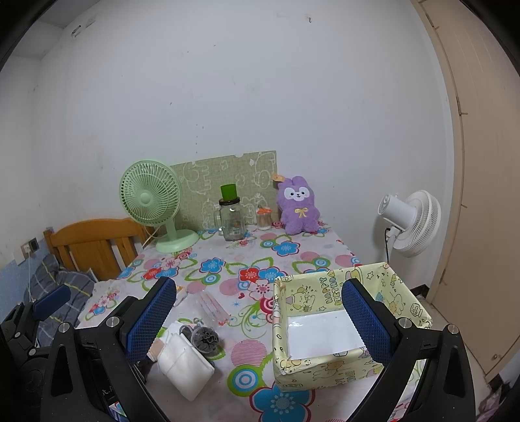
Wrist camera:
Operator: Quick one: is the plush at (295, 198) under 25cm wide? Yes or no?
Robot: yes
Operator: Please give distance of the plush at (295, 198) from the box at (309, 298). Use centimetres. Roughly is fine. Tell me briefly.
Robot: Measured in 3D, the distance from the plush at (295, 198) to the box at (309, 298) is 43cm.
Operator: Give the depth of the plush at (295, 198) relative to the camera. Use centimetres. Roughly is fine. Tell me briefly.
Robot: Measured from the camera, the plush at (295, 198) is 68cm away.
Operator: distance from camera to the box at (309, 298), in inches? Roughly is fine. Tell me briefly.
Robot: The box at (309, 298) appears at a camera distance of 12in.
